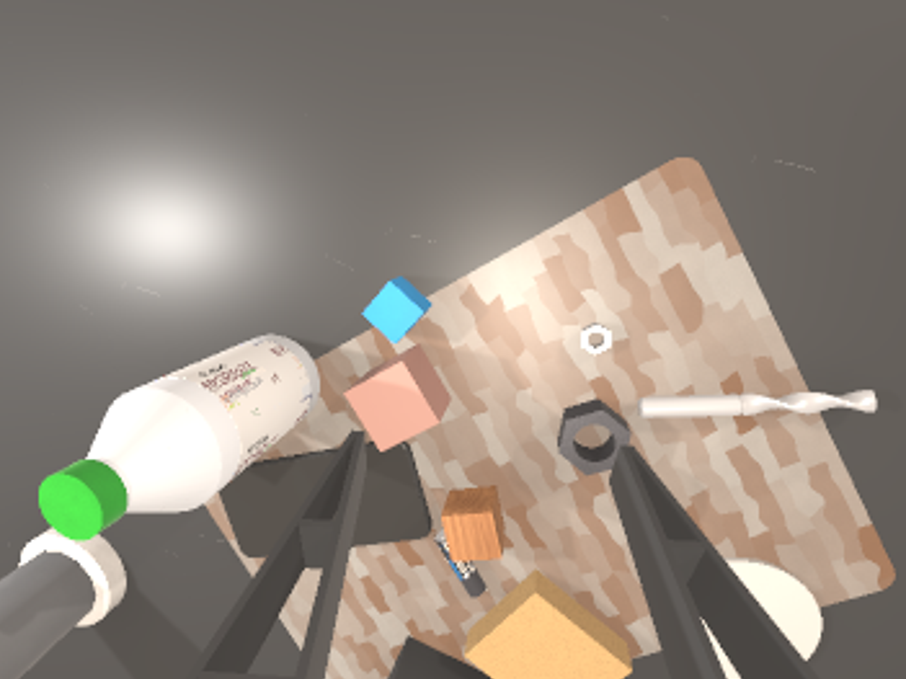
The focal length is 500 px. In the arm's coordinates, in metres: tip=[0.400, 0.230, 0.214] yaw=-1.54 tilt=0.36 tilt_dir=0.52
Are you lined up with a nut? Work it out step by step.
Nut: pixel (592, 329)
Where the gripper would land: (518, 311)
Error right in the picture ≈ 0.045 m
Error up in the picture ≈ -0.005 m
Picture right, in the arm's axes = (cos(yaw), sin(yaw)) = (cos(-1.54), sin(-1.54)) = (0.031, -1.000)
Picture up, in the arm's axes = (-sin(yaw), cos(yaw)) = (1.000, 0.031)
Move = error right × picture right + error up × picture up = 0.045 × (0.031, -1.000) + (-0.005) × (1.000, 0.031) = (-0.004, -0.045) m
Goal = tip + move = (0.400, 0.230) + (-0.004, -0.045) = (0.396, 0.185) m
Length of the move = √((-0.004)² + (-0.045)²) = 0.045 m
Lined up (within 0.02 m)? 0.045 ≥ 0.02, so no
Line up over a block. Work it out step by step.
Block: pixel (396, 308)
Where the gripper would land: (518, 311)
Error right in the picture ≈ -0.072 m
Error up in the picture ≈ 0.000 m
Picture right, in the arm's axes = (cos(yaw), sin(yaw)) = (cos(-1.54), sin(-1.54)) = (0.031, -1.000)
Picture up, in the arm's axes = (-sin(yaw), cos(yaw)) = (1.000, 0.031)
Move = error right × picture right + error up × picture up = -0.072 × (0.031, -1.000) + 0.000 × (1.000, 0.031) = (-0.002, 0.072) m
Goal = tip + move = (0.400, 0.230) + (-0.002, 0.072) = (0.398, 0.302) m
Length of the move = √((-0.002)² + 0.072²) = 0.072 m
Lined up already (within 0.02 m)? 0.072 ≥ 0.02, so no
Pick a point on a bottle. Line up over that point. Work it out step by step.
Bottle: pixel (184, 435)
Where the gripper would land: (518, 311)
Error right in the picture ≈ -0.145 m
Error up in the picture ≈ -0.049 m
Picture right, in the arm's axes = (cos(yaw), sin(yaw)) = (cos(-1.54), sin(-1.54)) = (0.031, -1.000)
Picture up, in the arm's axes = (-sin(yaw), cos(yaw)) = (1.000, 0.031)
Move = error right × picture right + error up × picture up = -0.145 × (0.031, -1.000) + (-0.049) × (1.000, 0.031) = (-0.053, 0.143) m
Goal = tip + move = (0.400, 0.230) + (-0.053, 0.143) = (0.347, 0.373) m
Length of the move = √((-0.053)² + 0.143²) = 0.153 m
Lined up already (within 0.02 m)? 0.153 ≥ 0.02, so no
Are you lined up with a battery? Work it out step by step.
Battery: pixel (465, 569)
Where the gripper would land: (518, 311)
Error right in the picture ≈ -0.020 m
Error up in the picture ≈ -0.183 m
Picture right, in the arm's axes = (cos(yaw), sin(yaw)) = (cos(-1.54), sin(-1.54)) = (0.031, -1.000)
Picture up, in the arm's axes = (-sin(yaw), cos(yaw)) = (1.000, 0.031)
Move = error right × picture right + error up × picture up = -0.020 × (0.031, -1.000) + (-0.183) × (1.000, 0.031) = (-0.184, 0.014) m
Goal = tip + move = (0.400, 0.230) + (-0.184, 0.014) = (0.216, 0.244) m
Length of the move = √((-0.184)² + 0.014²) = 0.185 m
Lined up (within 0.02 m)? 0.185 ≥ 0.02, so no
